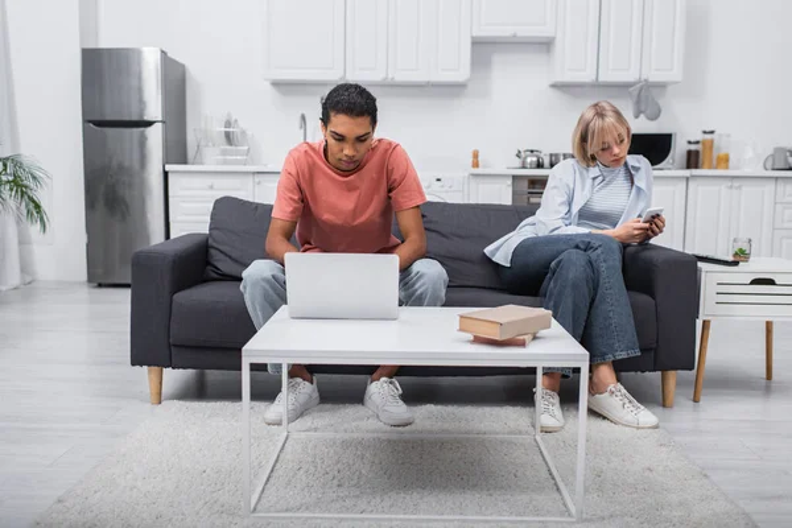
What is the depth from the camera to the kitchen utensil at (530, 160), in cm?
483.2
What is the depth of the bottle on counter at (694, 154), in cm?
502.3
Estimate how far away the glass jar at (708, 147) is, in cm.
500.0
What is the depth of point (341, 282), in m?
1.718
